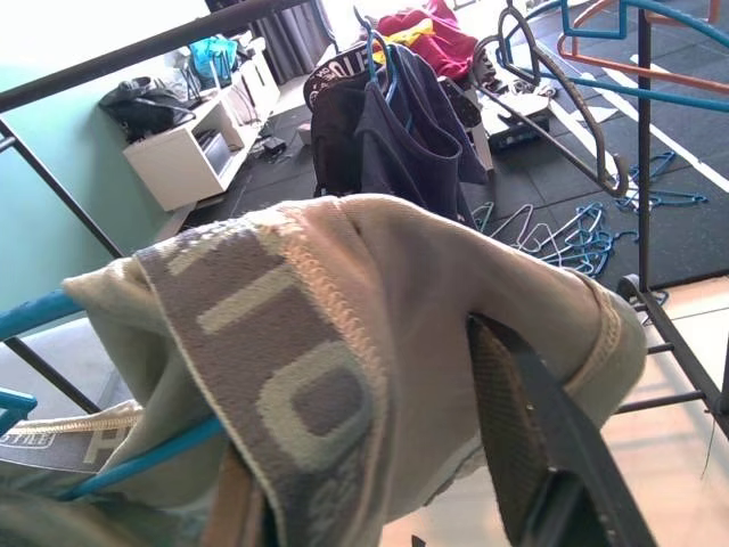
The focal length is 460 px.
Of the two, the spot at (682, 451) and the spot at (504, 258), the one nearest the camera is the spot at (504, 258).
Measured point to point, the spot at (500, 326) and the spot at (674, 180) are 155cm apart.
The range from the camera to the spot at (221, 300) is 7cm.
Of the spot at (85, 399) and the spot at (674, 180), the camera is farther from the spot at (674, 180).
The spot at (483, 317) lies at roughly 10cm from the camera.
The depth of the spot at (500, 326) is 9cm.
